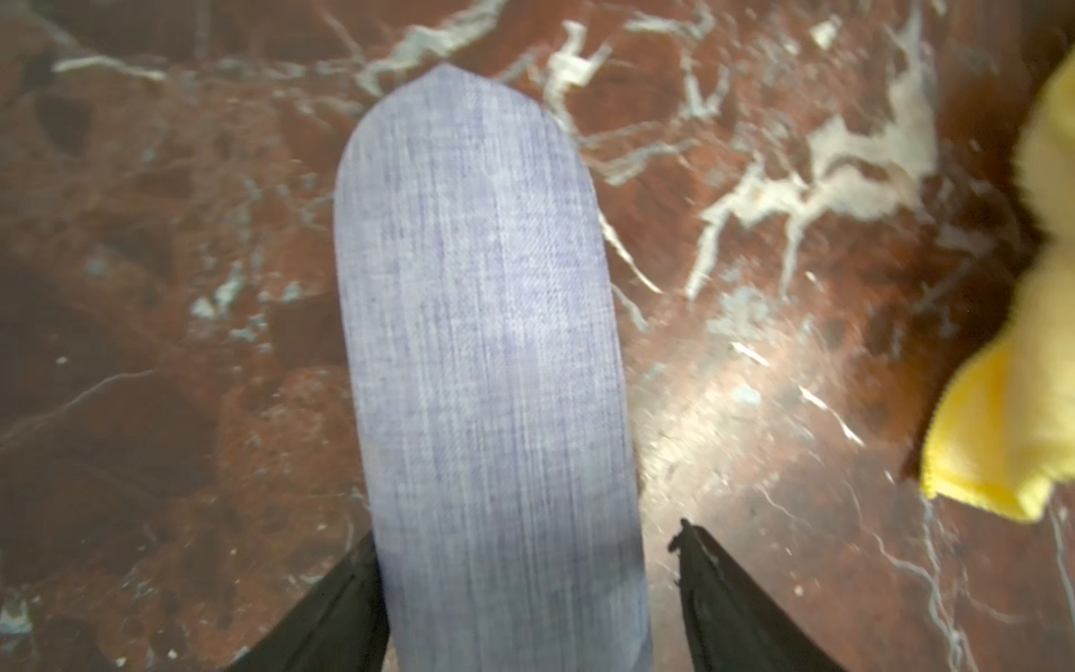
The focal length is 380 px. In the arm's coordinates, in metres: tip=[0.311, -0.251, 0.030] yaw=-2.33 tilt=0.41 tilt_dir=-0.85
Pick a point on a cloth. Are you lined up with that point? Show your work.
Cloth: at (483, 344)
Spot straight below the gripper: (536, 547)
Gap right in the image ≈ -0.011 m
Gap up in the image ≈ 0.050 m
Image right, in the arm's axes = (cos(yaw), sin(yaw)) = (cos(-2.33), sin(-2.33)) = (-0.688, -0.725)
Image up, in the arm's axes = (-sin(yaw), cos(yaw)) = (0.725, -0.688)
Move = gap right × image right + gap up × image up = -0.011 × (-0.688, -0.725) + 0.050 × (0.725, -0.688) = (0.044, -0.026) m
New position = tip + move = (0.311, -0.251) + (0.044, -0.026) = (0.355, -0.277) m
Distance to move = √(0.044² + (-0.026)²) = 0.051 m
Lined up (within 0.02 m)? 0.051 ≥ 0.02, so no
